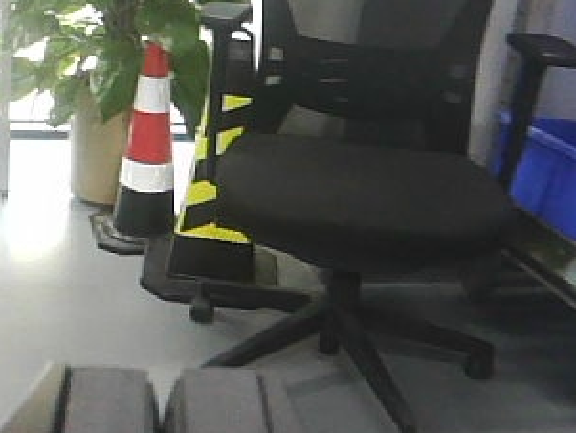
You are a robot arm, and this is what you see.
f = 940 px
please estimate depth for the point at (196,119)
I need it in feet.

Depth: 7.5 ft.

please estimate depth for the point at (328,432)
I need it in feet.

Depth: 5.6 ft.

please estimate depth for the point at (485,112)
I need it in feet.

Depth: 7.0 ft.

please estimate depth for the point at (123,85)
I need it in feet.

Depth: 7.4 ft.

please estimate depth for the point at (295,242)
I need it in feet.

Depth: 4.9 ft.

